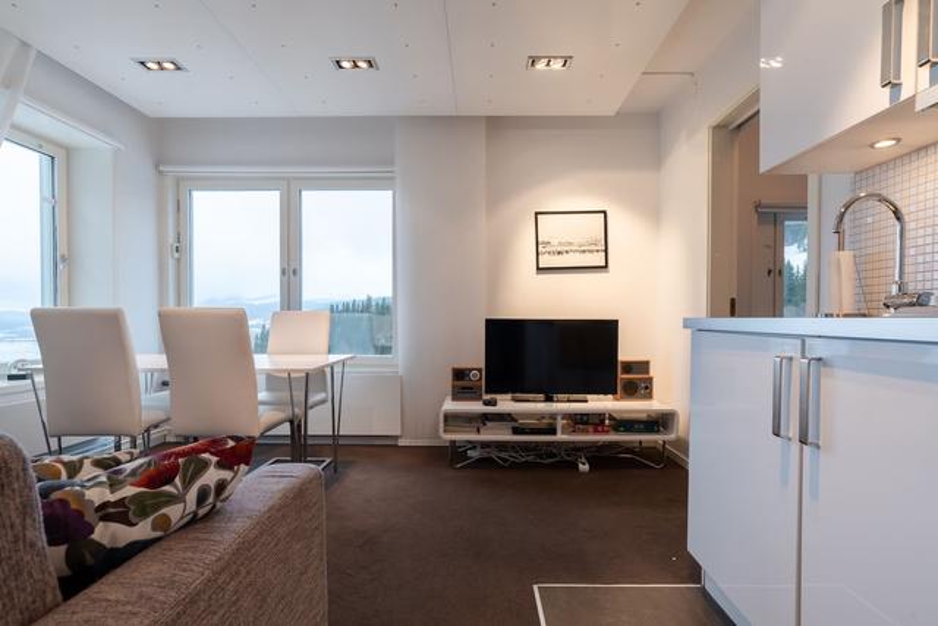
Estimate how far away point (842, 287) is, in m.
1.481
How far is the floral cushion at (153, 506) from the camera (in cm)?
65.2
